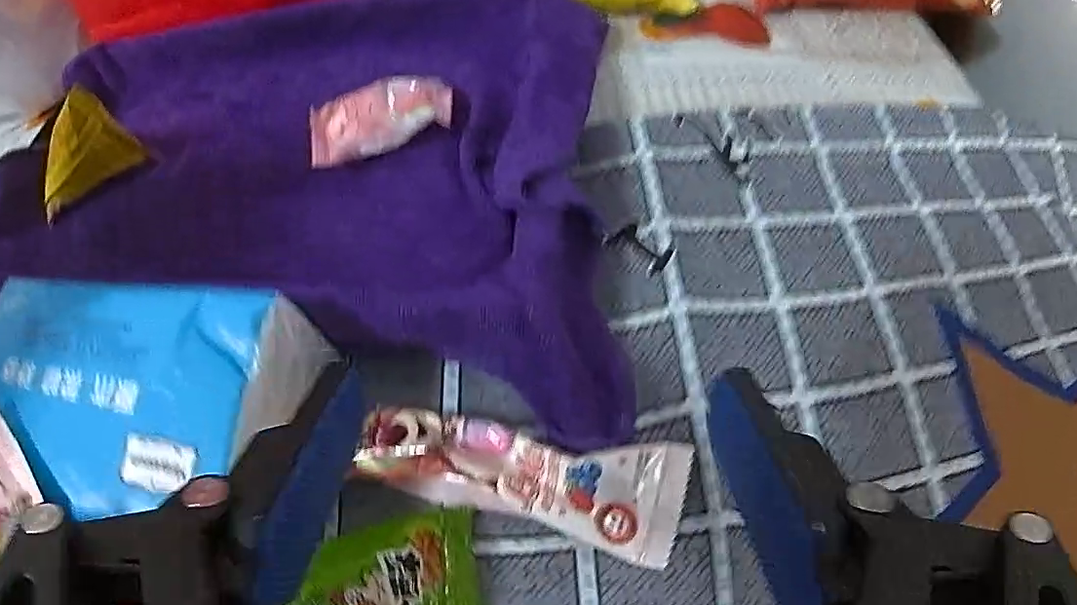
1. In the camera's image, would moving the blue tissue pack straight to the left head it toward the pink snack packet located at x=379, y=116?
no
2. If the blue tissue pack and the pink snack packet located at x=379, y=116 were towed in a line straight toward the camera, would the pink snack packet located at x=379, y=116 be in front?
no
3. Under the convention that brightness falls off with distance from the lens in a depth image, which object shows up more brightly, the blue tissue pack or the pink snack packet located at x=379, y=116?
the blue tissue pack
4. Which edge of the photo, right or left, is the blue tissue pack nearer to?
left
